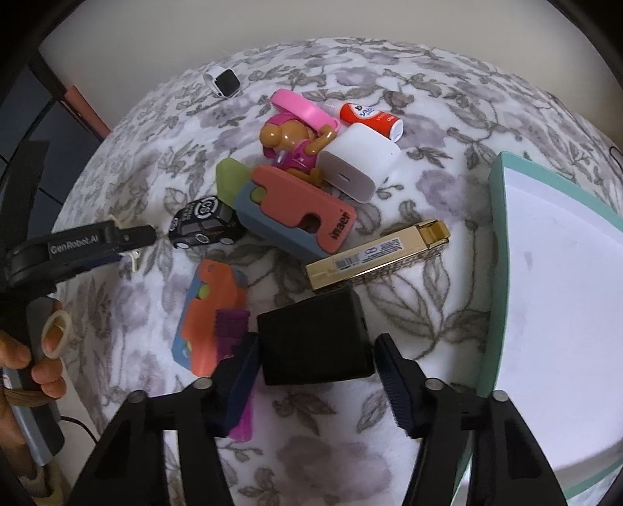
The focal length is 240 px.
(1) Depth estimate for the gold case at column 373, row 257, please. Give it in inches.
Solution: Approximately 4.7 in.
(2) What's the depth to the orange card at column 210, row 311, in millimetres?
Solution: It's about 128 mm away.
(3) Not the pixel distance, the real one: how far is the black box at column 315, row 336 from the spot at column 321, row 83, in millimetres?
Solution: It comes to 268 mm.
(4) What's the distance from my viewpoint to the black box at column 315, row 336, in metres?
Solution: Close to 0.105 m.
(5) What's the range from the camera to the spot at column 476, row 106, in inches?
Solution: It's roughly 6.5 in from the lens.
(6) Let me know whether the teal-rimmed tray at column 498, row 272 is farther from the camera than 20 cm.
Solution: No.
